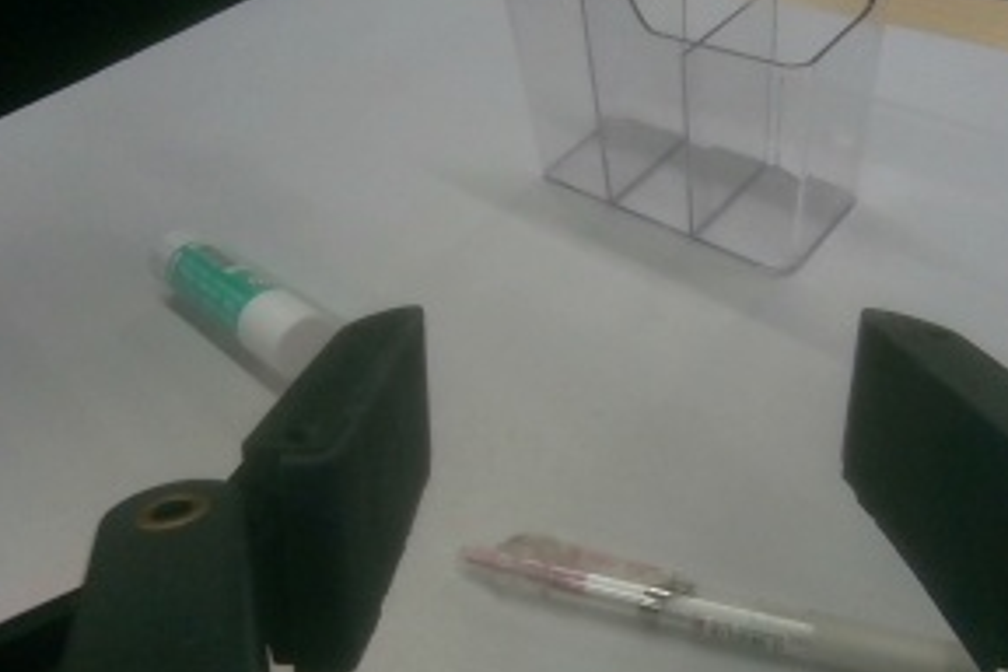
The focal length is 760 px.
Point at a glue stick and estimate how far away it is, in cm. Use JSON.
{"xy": [222, 288], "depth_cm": 28.7}
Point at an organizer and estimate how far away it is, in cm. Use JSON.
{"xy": [656, 57], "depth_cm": 25.6}
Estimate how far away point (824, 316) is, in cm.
26.8
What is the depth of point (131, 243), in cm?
35.7
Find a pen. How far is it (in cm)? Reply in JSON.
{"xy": [530, 561], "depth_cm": 21.8}
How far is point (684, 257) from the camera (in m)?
0.299
